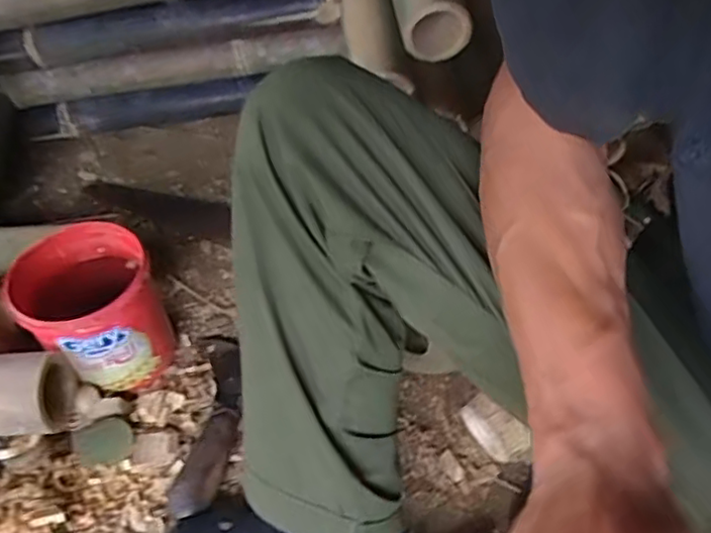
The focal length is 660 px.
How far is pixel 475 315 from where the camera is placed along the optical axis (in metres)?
0.42

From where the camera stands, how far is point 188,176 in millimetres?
994

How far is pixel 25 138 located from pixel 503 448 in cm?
79.2

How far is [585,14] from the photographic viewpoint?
301 mm

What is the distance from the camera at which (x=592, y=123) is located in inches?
12.62

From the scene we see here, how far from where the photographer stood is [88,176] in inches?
38.76

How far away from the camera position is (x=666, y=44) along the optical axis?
11.05 inches

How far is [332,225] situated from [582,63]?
18.3 centimetres

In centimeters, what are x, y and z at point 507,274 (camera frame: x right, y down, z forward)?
(8.0, 0.4, 34.5)

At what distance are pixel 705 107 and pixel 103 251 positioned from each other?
64.4 cm

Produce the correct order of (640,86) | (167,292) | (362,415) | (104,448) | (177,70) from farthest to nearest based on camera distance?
(177,70) > (167,292) > (104,448) > (362,415) > (640,86)

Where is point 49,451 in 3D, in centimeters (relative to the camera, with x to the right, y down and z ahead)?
(-32.2, 19.6, 69.8)

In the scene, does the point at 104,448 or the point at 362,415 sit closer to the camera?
the point at 362,415

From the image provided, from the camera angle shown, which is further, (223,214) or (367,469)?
(223,214)

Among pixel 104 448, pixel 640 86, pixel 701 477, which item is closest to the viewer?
pixel 640 86

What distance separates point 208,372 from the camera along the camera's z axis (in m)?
0.76

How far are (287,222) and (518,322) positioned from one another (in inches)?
8.23

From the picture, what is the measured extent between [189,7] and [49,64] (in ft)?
0.69

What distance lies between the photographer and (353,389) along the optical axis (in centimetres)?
49.9

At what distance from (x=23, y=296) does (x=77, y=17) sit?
0.38m

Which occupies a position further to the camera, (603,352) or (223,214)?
(223,214)

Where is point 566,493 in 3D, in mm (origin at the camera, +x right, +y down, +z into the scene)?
(88, 94, 271)

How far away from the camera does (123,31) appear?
893 mm
